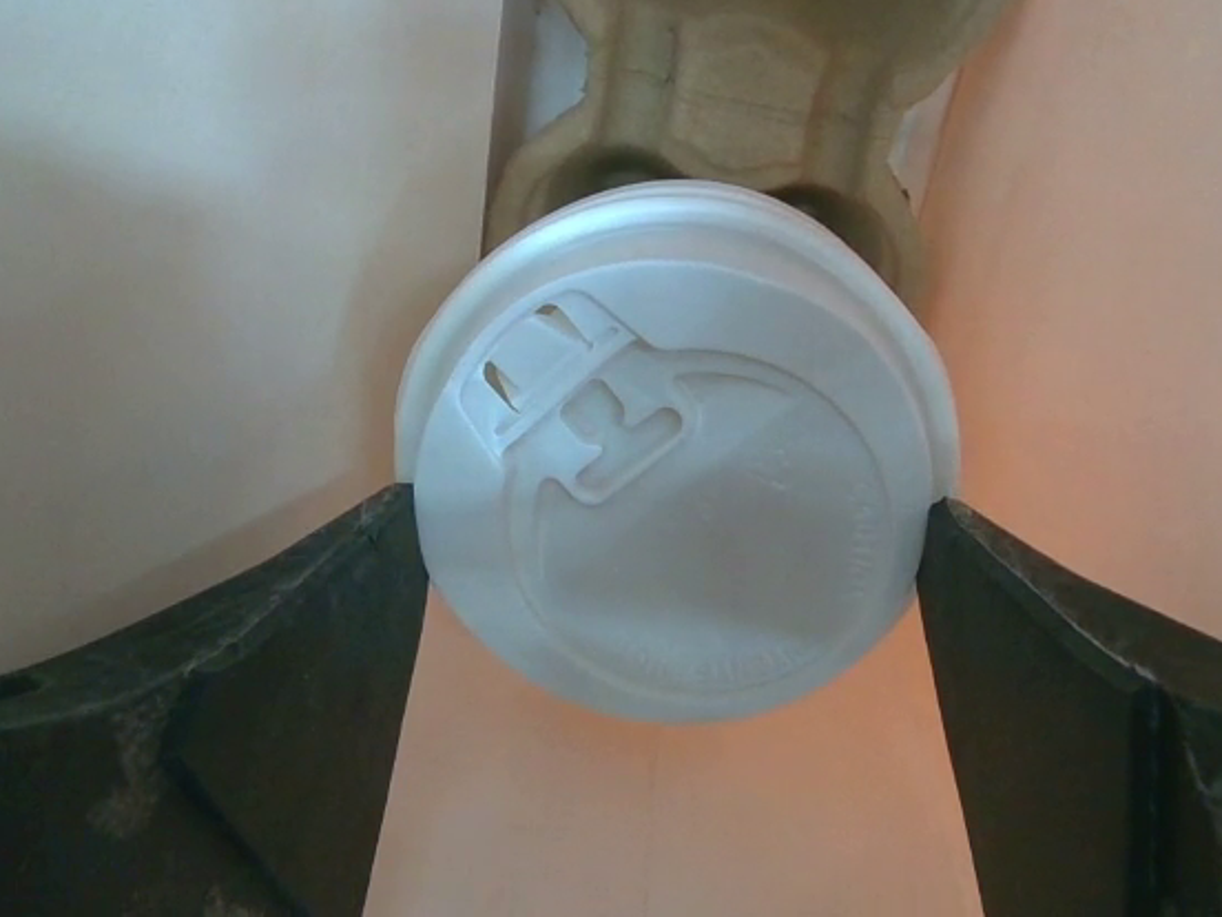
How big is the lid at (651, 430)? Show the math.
Physical size ≈ 8.0 cm
Edges: (482, 261), (869, 648)
Size in the image = √((869 - 482)² + (648 - 261)²) = 547 px
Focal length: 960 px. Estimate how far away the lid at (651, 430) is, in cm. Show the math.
Distance = focal length · physical size / size in the image = 960 · 8.0 / 547 = 14.0 cm
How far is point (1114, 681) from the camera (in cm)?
8.0
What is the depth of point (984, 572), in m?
0.114
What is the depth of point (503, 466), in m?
0.135
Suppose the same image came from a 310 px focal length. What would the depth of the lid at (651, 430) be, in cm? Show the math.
Distance = focal length · physical size / size in the image = 310 · 8.0 / 547 = 4.5 cm
